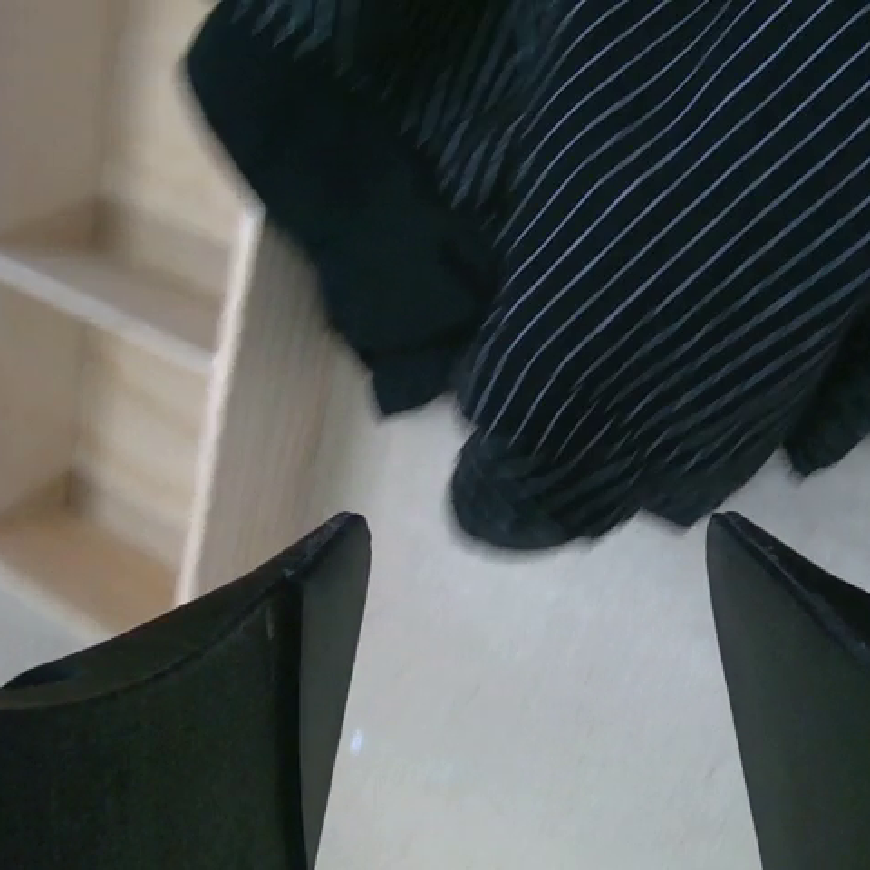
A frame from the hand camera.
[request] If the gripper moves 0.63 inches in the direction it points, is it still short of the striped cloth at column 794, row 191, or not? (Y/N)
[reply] Y
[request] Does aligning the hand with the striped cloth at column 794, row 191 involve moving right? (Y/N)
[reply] Y
